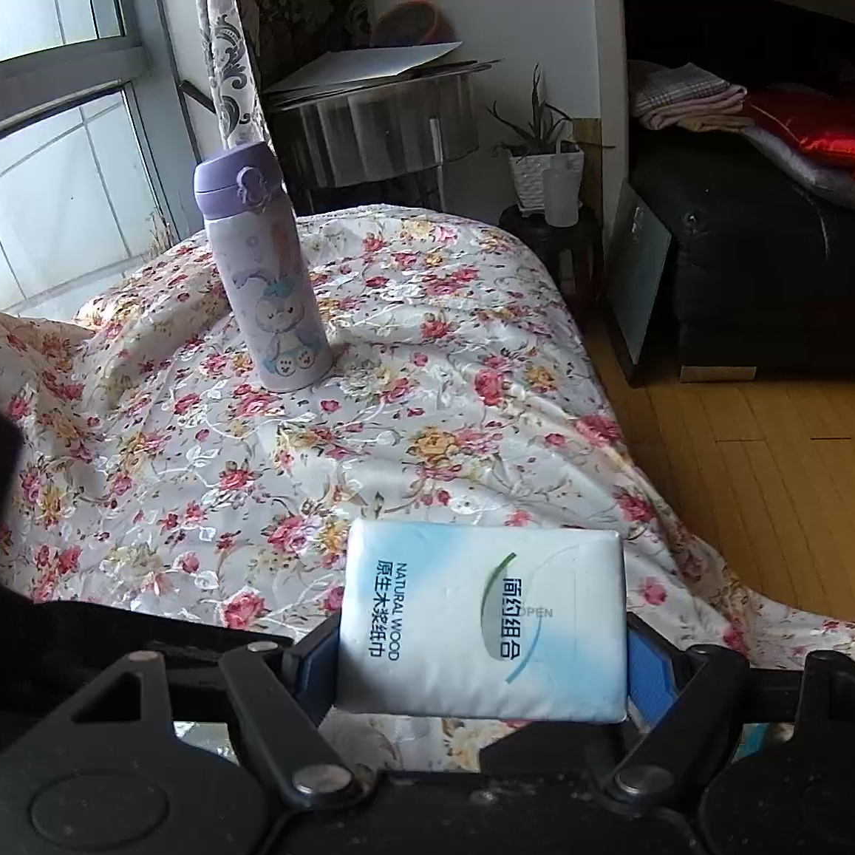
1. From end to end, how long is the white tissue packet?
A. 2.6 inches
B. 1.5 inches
A
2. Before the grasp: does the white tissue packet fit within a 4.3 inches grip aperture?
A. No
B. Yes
B
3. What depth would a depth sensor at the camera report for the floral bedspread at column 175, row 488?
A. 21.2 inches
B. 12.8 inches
B
